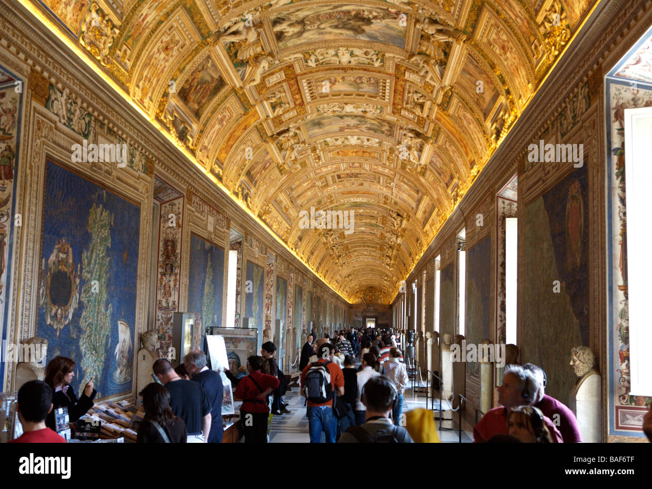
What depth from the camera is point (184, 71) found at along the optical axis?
13433 millimetres

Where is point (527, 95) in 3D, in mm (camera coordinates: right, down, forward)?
(4292, -3176, 11941)

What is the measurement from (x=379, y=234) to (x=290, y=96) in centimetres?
2527

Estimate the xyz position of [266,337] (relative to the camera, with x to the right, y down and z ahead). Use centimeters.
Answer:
(-238, 375, 2255)

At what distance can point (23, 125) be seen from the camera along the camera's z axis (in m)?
7.86

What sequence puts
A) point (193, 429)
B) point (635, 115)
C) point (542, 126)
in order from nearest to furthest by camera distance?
point (193, 429) → point (635, 115) → point (542, 126)

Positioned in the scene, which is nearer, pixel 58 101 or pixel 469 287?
pixel 58 101

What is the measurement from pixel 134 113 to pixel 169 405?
25.5 ft

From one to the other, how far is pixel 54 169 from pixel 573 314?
8.33m

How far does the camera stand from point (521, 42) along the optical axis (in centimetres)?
1136

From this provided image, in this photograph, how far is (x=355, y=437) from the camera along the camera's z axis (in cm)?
389

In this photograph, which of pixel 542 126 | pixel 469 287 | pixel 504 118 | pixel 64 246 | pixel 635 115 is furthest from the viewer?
pixel 469 287

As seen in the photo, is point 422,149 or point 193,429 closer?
point 193,429

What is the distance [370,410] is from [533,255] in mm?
7767

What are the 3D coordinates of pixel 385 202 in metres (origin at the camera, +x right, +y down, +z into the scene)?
(3.47, -2.48, 32.78)

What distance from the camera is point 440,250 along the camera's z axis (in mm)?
25854

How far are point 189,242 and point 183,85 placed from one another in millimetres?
4095

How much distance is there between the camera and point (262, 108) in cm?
1780

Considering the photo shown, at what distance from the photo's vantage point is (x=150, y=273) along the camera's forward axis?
13934 millimetres

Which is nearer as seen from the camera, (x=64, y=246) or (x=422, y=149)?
(x=64, y=246)

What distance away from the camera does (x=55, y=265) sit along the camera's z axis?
28.6 feet

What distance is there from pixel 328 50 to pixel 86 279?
31.9 ft

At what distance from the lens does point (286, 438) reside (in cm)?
1277
